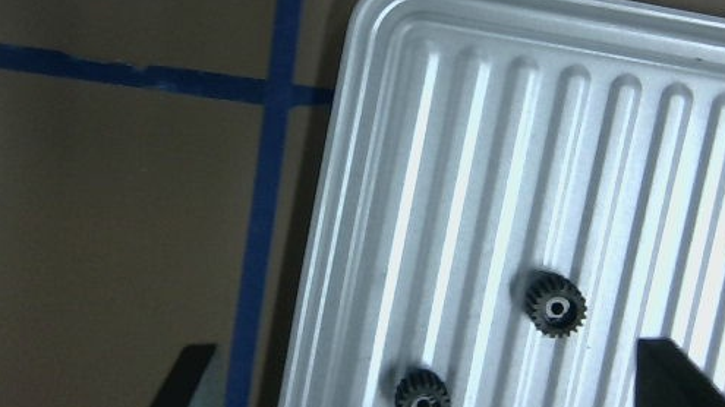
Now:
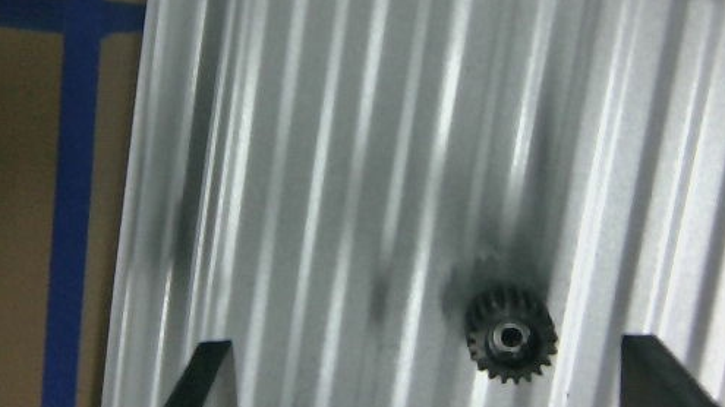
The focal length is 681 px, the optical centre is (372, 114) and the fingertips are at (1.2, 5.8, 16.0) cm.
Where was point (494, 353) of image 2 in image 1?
[546, 318]
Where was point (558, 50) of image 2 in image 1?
[589, 126]
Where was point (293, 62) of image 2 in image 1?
[420, 129]
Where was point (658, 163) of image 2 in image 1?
[649, 198]
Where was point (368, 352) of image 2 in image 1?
[460, 320]
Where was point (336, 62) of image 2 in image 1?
[448, 130]
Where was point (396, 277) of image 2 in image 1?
[481, 270]
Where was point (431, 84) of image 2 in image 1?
[509, 145]
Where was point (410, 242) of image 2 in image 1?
[492, 247]
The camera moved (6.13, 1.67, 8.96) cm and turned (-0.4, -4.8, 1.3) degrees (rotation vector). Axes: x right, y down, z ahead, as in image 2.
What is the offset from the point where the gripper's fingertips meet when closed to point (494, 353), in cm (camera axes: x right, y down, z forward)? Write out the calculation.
Match in image 1: (546, 318)
Lens distortion: small
Corrected for the turn = (546, 318) rotated by (0.4, 4.8, -1.3) degrees = (613, 313)
Disparity in x = 613 - 494 = 119 px
Pixels from centre = 613 - 372 = 241 px
Depth = (focal length × move right - pixels from centre × move ahead) / disparity = (681 × 6.13 - 241 × 8.96) / 119 = (4174.53 - 2159.36) / 119 = 2015.17 / 119 = 16.9 cm
Right of the camera = (x - centre x) × depth / focal length = (494 - 372) × 16.9 / 681 = 3.0 cm
Down from the camera = (y - centre y) × depth / focal length = (353 - 114) × 16.9 / 681 = 5.9 cm
From the fingertips = (right, down, depth) - fingertips = (3.0, 5.9, 16.9) - (1.2, 5.8, 16.0) = (1.8, 0.1, 0.9) cm
Between the fingers? maybe
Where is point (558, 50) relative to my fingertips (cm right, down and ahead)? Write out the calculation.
Match in image 1: (589, 126)
Lens distortion: small
Corrected for the turn = (589, 126) rotated by (0.4, 4.8, -1.3) degrees = (654, 116)
Disparity in x = 654 - 558 = 96 px
Pixels from centre = 654 - 372 = 282 px
Depth = (focal length × move right - pixels from centre × move ahead) / disparity = (681 × 6.13 - 282 × 8.96) / 96 = (4174.53 - 2526.72) / 96 = 1647.81 / 96 = 17.2 cm
Right of the camera = (x - centre x) × depth / focal length = (558 - 372) × 17.2 / 681 = 4.7 cm
Down from the camera = (y - centre y) × depth / focal length = (50 - 114) × 17.2 / 681 = -1.6 cm
From the fingertips = (right, down, depth) - fingertips = (4.7, -1.6, 17.2) - (1.2, 5.8, 16.0) = (3.5, -7.4, 1.2) cm
Between the fingers? no
